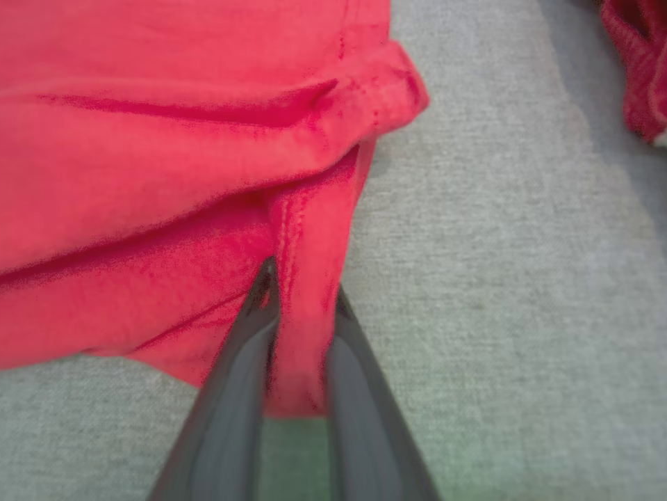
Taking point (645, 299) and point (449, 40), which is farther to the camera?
point (449, 40)

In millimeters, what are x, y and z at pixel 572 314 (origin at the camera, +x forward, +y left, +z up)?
(100, -66, -18)

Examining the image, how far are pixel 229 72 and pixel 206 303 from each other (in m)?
0.08

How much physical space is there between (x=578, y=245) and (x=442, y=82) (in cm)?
7.0

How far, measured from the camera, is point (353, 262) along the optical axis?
9.9 centimetres

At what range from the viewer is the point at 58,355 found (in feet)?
0.27

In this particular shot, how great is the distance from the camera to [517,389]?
93 mm

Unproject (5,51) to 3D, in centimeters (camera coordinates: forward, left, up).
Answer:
(11.4, 12.7, 7.8)

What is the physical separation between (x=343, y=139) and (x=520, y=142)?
0.07m

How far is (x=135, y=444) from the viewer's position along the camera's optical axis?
0.08 meters

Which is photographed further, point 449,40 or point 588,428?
point 449,40

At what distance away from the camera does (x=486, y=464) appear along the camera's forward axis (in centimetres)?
8.7

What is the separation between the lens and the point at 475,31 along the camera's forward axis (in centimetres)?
13.7

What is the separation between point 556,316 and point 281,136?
0.09 m

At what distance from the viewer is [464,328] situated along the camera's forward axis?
0.10 meters

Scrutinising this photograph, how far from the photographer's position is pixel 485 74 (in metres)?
0.13

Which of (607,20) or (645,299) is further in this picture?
(607,20)

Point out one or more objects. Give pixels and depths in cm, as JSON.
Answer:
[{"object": "garment", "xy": [301, 328], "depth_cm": 7.8}]
